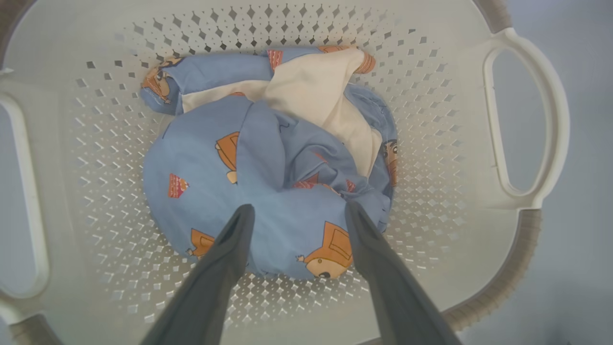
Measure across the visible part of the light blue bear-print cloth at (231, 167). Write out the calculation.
True size ≈ 22.4 cm
Opposite edges: (143, 169), (385, 164)
Size in pixels = sqrt((385 - 143)^2 + (169 - 164)^2) = 242 px
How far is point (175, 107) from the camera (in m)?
0.197
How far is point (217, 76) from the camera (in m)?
0.185
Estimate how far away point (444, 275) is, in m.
0.158
